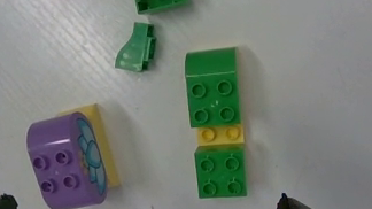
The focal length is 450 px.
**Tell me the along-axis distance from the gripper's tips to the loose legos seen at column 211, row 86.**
Estimated 0.128 m.

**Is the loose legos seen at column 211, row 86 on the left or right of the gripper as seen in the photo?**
Right, judging by the image.

